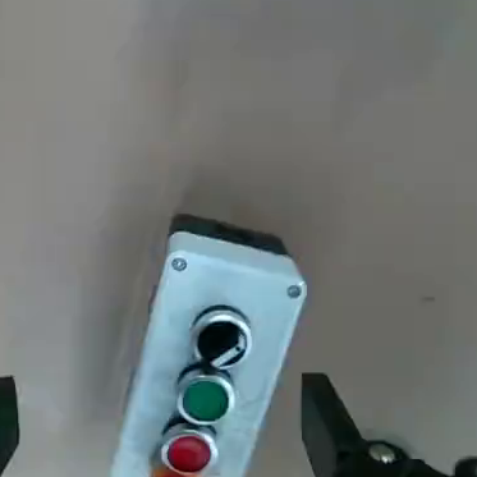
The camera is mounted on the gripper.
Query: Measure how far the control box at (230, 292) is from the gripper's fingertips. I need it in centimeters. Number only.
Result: 8.8
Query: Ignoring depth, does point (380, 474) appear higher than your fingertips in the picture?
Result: no
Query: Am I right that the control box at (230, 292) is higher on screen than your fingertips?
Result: yes
